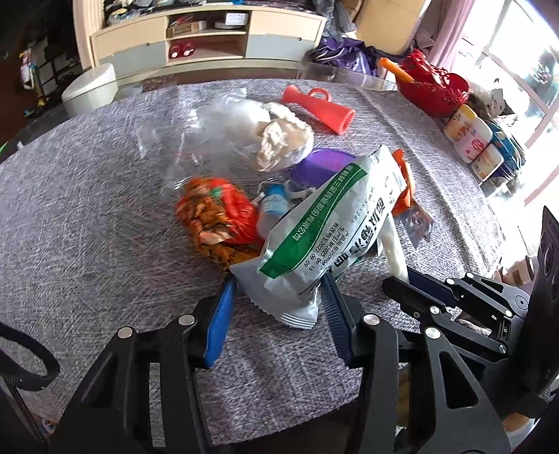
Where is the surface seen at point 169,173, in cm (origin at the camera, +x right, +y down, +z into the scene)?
(-9.8, -4.6, 16.9)

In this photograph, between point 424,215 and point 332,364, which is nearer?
point 332,364

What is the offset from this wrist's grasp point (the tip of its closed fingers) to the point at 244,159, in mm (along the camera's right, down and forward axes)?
(-26, -82, 18)

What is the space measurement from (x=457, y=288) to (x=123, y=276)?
0.249 meters

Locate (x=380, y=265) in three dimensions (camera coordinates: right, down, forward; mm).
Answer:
(84, 34, 165)

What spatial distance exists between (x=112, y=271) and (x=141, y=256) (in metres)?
0.028

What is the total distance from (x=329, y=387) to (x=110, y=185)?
24.3cm

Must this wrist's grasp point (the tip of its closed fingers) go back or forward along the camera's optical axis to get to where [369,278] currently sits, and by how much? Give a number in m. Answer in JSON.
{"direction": "forward", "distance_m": 0.027}

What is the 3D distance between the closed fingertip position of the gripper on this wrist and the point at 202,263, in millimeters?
55

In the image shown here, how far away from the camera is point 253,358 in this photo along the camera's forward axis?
0.379 ft

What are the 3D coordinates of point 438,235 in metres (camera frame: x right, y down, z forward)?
(0.180, 0.013, 0.198)

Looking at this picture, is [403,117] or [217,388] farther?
[403,117]

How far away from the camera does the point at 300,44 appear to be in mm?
1060

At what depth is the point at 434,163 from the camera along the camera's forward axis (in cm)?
27.4

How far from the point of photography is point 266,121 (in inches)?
5.37

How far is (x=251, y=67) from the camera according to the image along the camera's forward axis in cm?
114.5

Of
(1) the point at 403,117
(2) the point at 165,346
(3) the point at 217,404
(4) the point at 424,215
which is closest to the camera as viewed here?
(2) the point at 165,346

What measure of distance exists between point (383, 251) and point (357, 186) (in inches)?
3.55

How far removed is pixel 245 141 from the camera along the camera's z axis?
0.142 m

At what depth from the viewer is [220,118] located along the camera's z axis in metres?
0.143

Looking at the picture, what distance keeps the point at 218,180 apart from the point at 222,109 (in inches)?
2.34

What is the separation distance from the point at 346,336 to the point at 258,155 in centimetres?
12.2

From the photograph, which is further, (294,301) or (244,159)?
(244,159)

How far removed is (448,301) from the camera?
0.117 m

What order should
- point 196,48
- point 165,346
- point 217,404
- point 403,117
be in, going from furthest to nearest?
point 196,48 > point 403,117 > point 217,404 > point 165,346

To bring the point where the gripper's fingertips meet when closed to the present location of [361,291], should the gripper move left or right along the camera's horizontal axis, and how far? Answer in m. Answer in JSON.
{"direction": "right", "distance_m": 0.062}

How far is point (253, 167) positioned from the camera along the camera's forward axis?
5.97 inches
